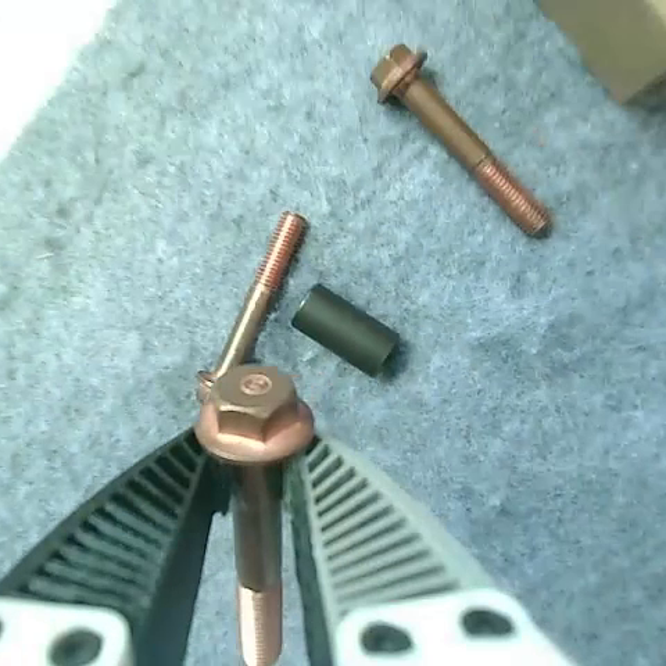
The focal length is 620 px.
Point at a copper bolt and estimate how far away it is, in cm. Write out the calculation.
Pixel: (397, 77)
Endpoints: (386, 56), (516, 224)
Size in pixels = √((516 - 386)² + (224 - 56)²) = 212 px
Real size ≈ 6.8 cm
Depth = focal length · real size / size in pixels = 620 · 6.8 / 212 = 19.9 cm
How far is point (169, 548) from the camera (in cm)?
9.1
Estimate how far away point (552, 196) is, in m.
0.205
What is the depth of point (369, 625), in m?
0.072
